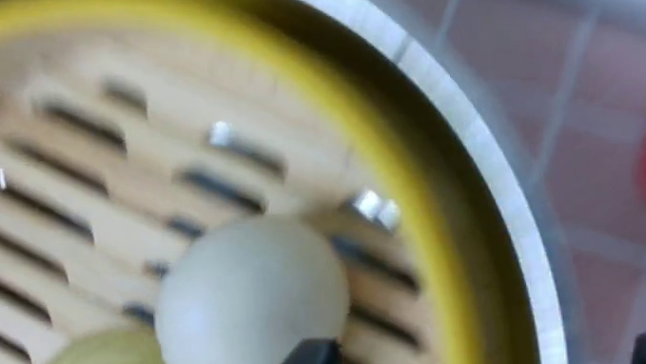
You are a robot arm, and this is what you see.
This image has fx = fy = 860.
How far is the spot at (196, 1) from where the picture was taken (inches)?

9.4in

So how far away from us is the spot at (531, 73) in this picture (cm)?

29.4cm

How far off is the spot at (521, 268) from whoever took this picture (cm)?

21.6cm

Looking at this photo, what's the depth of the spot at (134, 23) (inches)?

9.4in

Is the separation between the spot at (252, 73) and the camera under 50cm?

yes

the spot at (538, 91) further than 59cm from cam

no

